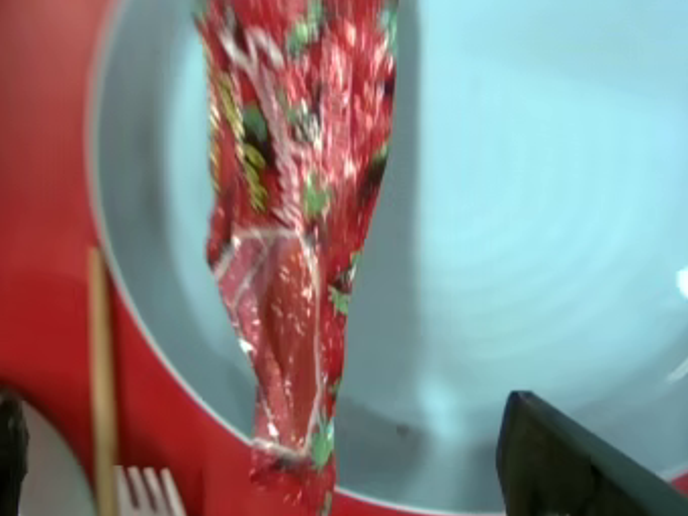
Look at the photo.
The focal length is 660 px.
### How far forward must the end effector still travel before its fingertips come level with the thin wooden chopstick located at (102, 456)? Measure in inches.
3.3

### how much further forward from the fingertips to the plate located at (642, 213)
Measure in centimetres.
7.2

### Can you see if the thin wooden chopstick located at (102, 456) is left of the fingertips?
yes

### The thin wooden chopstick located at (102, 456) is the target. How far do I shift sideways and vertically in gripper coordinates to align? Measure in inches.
left by 2.0; down by 3.8

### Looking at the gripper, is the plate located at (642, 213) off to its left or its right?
right

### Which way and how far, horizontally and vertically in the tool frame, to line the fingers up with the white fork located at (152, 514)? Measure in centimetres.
left by 3.6; down by 11.7

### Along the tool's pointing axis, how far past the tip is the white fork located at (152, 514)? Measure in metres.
0.077

